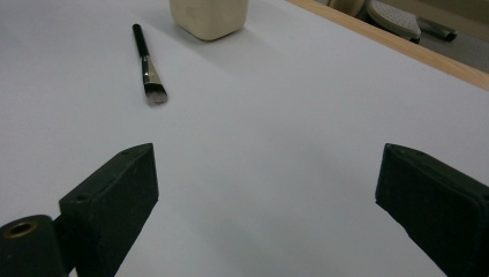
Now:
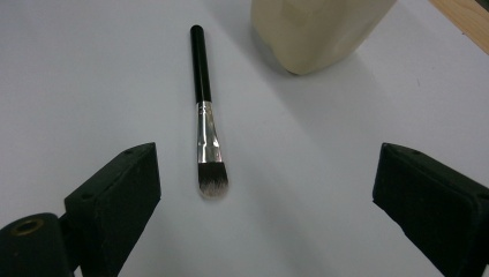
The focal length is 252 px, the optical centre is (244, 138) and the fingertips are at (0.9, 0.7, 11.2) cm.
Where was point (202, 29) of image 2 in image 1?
[140, 26]
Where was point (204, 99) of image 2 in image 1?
[145, 54]
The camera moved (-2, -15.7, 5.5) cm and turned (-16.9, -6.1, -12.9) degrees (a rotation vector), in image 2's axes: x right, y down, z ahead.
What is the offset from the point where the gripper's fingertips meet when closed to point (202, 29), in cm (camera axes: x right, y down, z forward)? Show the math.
Match in image 1: (140, 26)
Lens distortion: small
Corrected for the turn = (140, 26) rotated by (16.9, 6.1, 12.9) degrees = (193, -96)
Disparity in y = -96 - 29 = -125 px
Pixels from centre = -96 - 138 = -234 px
Depth = (focal length · move down - pixels from centre · move ahead) / disparity = (252 · (-15.7) - (-234) · 5.5) / (-125) = (-3956.4 - (-1287)) / (-125) = -2669.4 / (-125) = 21.4 cm
Right of the camera = (x - centre x) · depth / focal length = (202 - 244) · 21.4 / 252 = -3.6 cm
Down from the camera = (y - centre y) · depth / focal length = (29 - 138) · 21.4 / 252 = -9.3 cm
From the fingertips = (right, down, depth) - fingertips = (-3.6, -9.3, 21.4) - (0.9, 0.7, 11.2) = (-4.5, -10.0, 10.2) cm
Would closing now pinch that exact spot? no
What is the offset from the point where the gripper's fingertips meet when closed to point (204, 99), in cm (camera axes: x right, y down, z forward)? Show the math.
Match in image 1: (145, 54)
Lens distortion: small
Corrected for the turn = (145, 54) rotated by (16.9, 6.1, 12.9) degrees = (194, -57)
Disparity in y = -57 - 99 = -156 px
Pixels from centre = -57 - 138 = -195 px
Depth = (focal length · move down - pixels from centre · move ahead) / disparity = (252 · (-15.7) - (-195) · 5.5) / (-156) = (-3956.4 - (-1072.5)) / (-156) = -2883.9 / (-156) = 18.5 cm
Right of the camera = (x - centre x) · depth / focal length = (204 - 244) · 18.5 / 252 = -2.9 cm
Down from the camera = (y - centre y) · depth / focal length = (99 - 138) · 18.5 / 252 = -2.9 cm
From the fingertips = (right, down, depth) - fingertips = (-2.9, -2.9, 18.5) - (0.9, 0.7, 11.2) = (-3.8, -3.6, 7.3) cm
Would closing now pinch that exact spot? no
